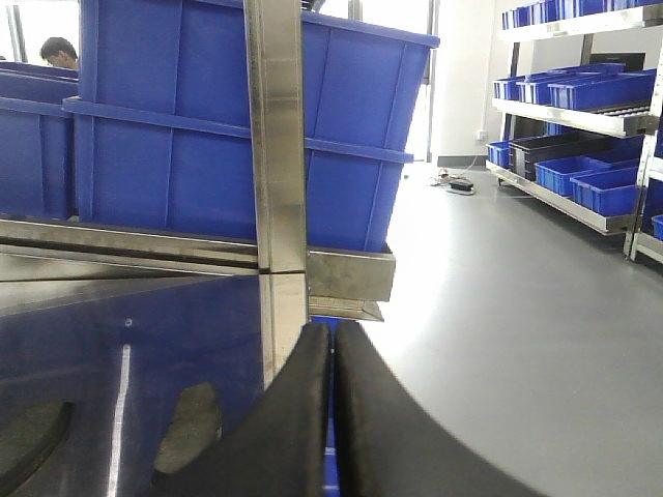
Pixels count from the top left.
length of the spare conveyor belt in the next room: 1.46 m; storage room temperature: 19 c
What depth would a depth sensor at the camera report for the surface at (x=582, y=177)? (Unit: m) Leave out the unit.

3.201

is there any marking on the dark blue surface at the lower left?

yes, there's a pale, thin line running up it.

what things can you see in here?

blue bins, metal racks, a grey floor, a white wall, part of a person's head, gripper fingers

Please verify whether the lens is less than 1 metre from the blue bins near (x=146, y=136). Reply YES or NO.

YES

What is the distance between the blue bins near (x=146, y=136) and the surface at (x=79, y=148), measured point to point? (Unit: m) Leave out the unit.

0.092

Which one is closer to the lens, the surface at (x=128, y=405) or the surface at (x=640, y=372), in this image?

surface at (x=128, y=405)

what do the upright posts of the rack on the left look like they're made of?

metal

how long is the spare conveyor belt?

the spare conveyor belt is 1.46 m long.

